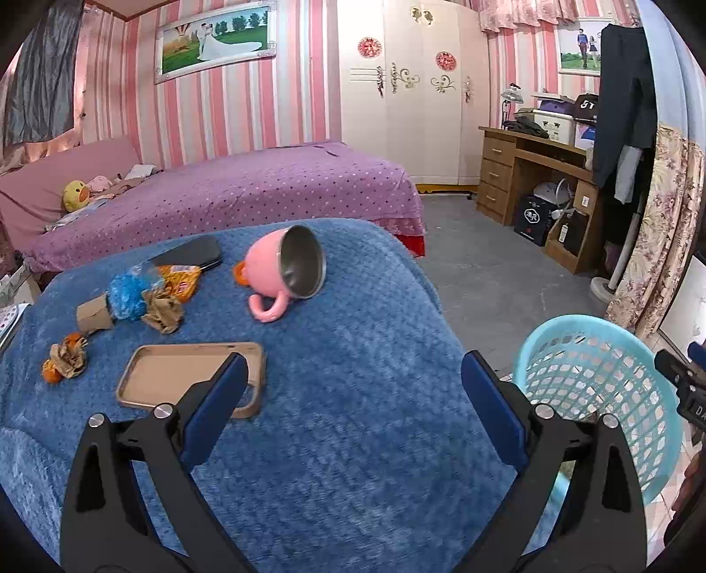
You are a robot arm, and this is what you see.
Distance of pixel column 401, row 68 from the lens?
A: 1834 millimeters
B: 949 millimeters

A: 1834 millimeters

If I'm looking through this camera, how far away is pixel column 529, row 284?
A: 694 millimeters
B: 3463 millimeters
C: 1186 millimeters
D: 2027 millimeters

C: 1186 millimeters

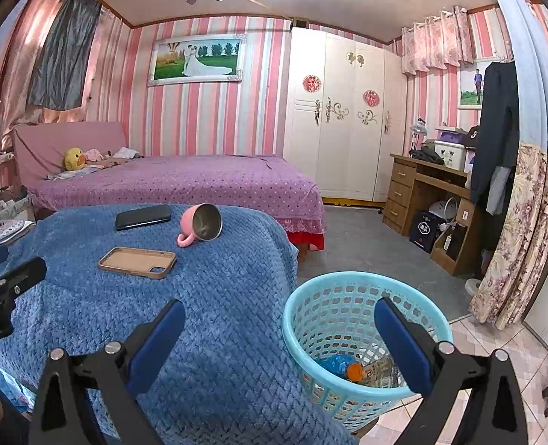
Distance of pixel column 290, row 102 from the lens?
A: 5580 millimeters
B: 2284 millimeters
C: 3570 millimeters

B: 2284 millimeters

If I'm looking through this camera, how far away is pixel column 339, row 360?
A: 46 millimeters
B: 94 millimeters
C: 395 millimeters
D: 193 millimeters

C: 395 millimeters

